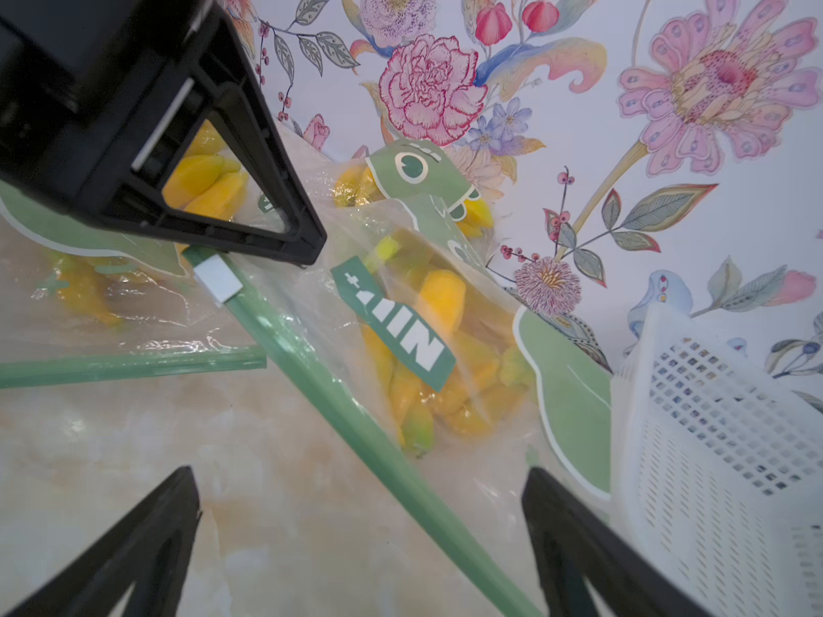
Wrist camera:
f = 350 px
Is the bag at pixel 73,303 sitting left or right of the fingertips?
Left
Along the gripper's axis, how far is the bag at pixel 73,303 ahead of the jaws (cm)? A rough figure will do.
About 16 cm
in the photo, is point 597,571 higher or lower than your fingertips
Lower
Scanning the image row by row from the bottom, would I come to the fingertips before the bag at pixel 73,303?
Yes
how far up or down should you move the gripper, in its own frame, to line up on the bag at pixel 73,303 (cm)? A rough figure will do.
3 cm down
